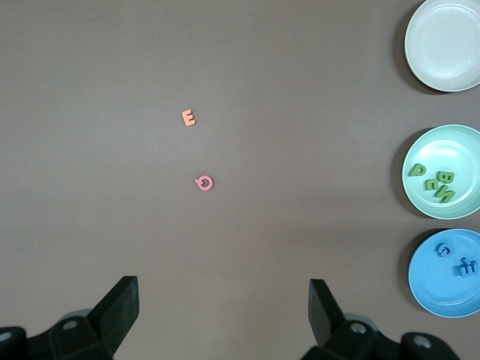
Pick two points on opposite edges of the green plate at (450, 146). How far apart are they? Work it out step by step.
Real span: about 19.5 cm
Opposite edges: (440, 126), (440, 219)
Apparent span = 219 - 126 = 93 px
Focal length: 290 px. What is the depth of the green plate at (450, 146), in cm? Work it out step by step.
Distance = focal length * real span / apparent span = 290 * 19.5 / 93 = 60.8 cm
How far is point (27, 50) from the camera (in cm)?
62.3
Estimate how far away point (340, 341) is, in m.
0.10
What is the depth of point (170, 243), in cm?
65.3
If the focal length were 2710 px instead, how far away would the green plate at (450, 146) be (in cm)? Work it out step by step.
Distance = focal length * real span / apparent span = 2710 * 19.5 / 93 = 568.2 cm
